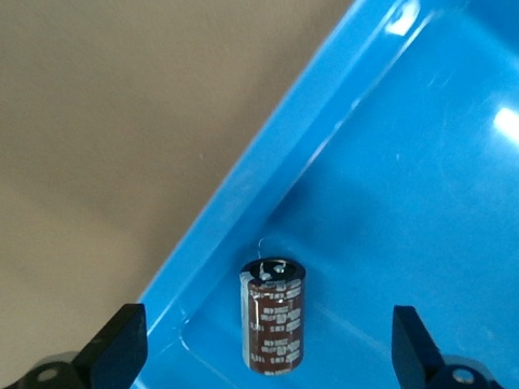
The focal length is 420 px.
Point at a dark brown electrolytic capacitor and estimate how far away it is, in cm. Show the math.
Location: (274, 328)
Opposite edges: (272, 258), (272, 375)
Size in the image = 375 - 258 = 117 px
Real size ~ 5.2 cm
Distance from the camera = focal length * real size / size in the image = 420 * 5.2 / 117 = 18.7 cm
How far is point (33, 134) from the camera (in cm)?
21.6
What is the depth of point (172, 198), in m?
0.210
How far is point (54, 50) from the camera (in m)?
0.203
